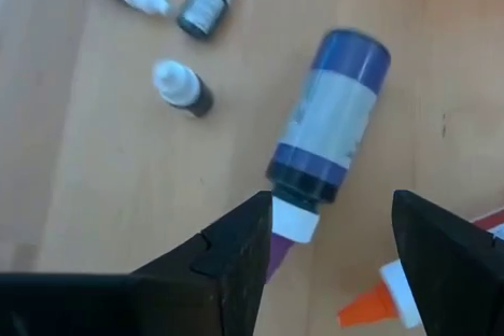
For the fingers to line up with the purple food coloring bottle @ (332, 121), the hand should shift 0.7 centimetres right.
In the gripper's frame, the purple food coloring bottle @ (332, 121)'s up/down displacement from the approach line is 1.4 centimetres up.
